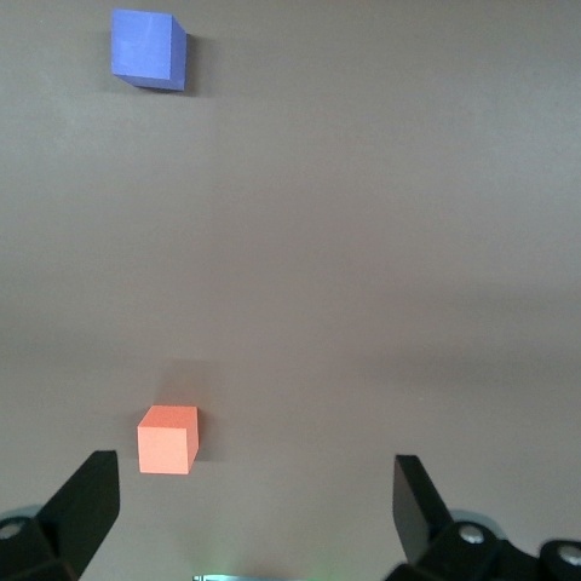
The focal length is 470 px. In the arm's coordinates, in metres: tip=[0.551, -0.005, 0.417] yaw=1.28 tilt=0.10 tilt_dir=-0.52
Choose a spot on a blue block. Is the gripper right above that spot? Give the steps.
Blue block: at (147, 39)
Going straight down, the gripper lands at: (286, 268)
Error right in the picture ≈ -0.133 m
Error up in the picture ≈ 0.242 m
Picture right, in the arm's axes = (cos(yaw), sin(yaw)) = (cos(1.28), sin(1.28)) = (0.287, 0.958)
Picture up, in the arm's axes = (-sin(yaw), cos(yaw)) = (-0.958, 0.287)
Move = error right * picture right + error up * picture up = -0.133 * (0.287, 0.958) + 0.242 * (-0.958, 0.287) = (-0.270, -0.058) m
Goal = tip + move = (0.551, -0.005) + (-0.270, -0.058) = (0.281, -0.063) m
Distance to move = sqrt((-0.270)^2 + (-0.058)^2) = 0.276 m
Lined up (within 0.02 m)? 0.276 >= 0.02, so no
